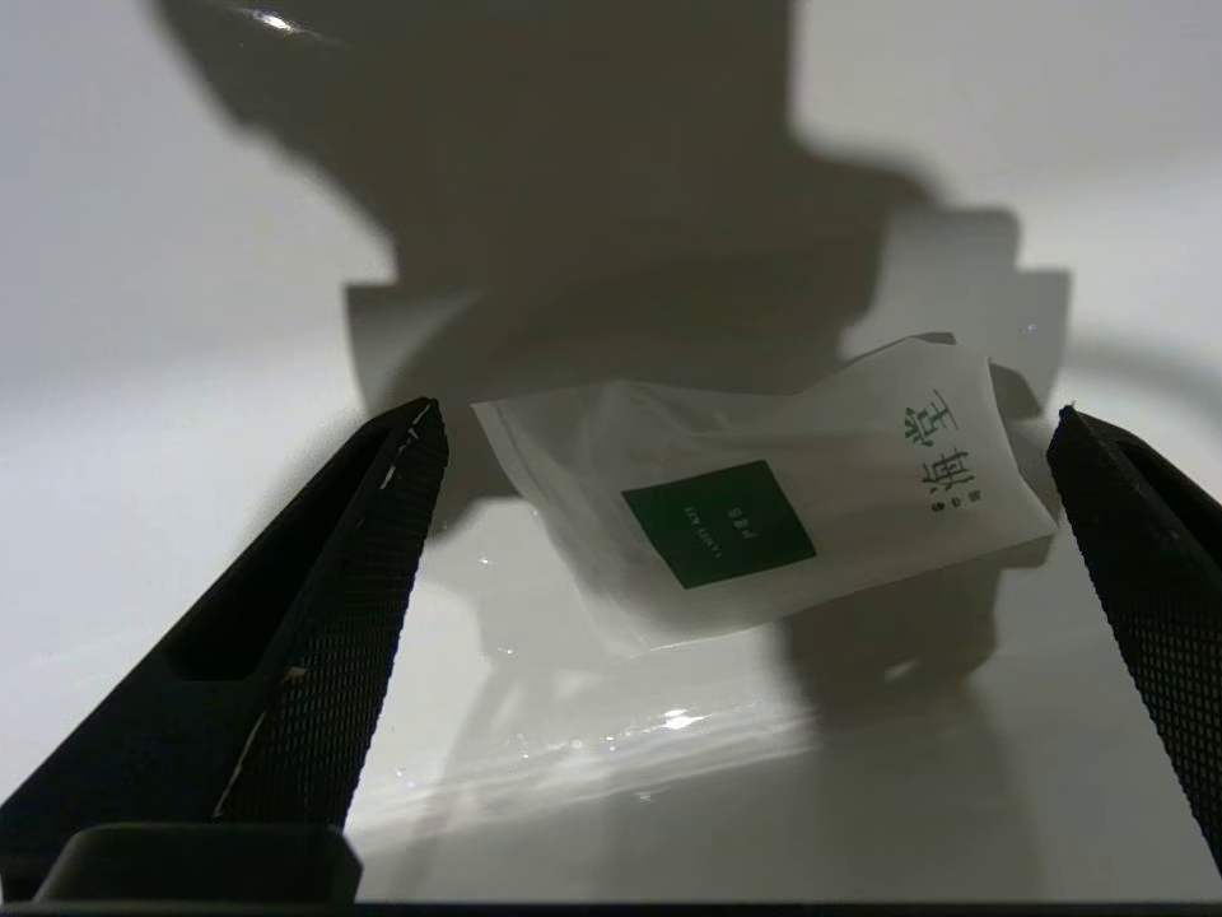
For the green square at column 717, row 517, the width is 2.7 centimeters.
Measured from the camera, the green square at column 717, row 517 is 14.8 centimeters away.
